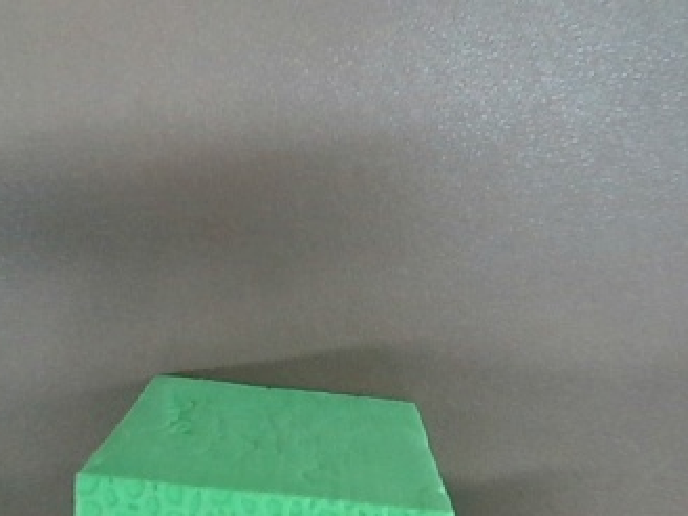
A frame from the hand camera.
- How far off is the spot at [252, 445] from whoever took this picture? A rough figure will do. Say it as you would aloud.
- Fifteen centimetres
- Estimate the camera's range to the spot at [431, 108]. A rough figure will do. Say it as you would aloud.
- Eighteen centimetres
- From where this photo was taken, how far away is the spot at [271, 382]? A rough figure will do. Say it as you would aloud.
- Eighteen centimetres
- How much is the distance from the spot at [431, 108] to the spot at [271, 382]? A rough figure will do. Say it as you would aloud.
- Seven centimetres
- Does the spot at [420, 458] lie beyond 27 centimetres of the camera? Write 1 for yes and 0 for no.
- 0
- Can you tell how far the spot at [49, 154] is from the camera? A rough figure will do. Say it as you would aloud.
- Eighteen centimetres
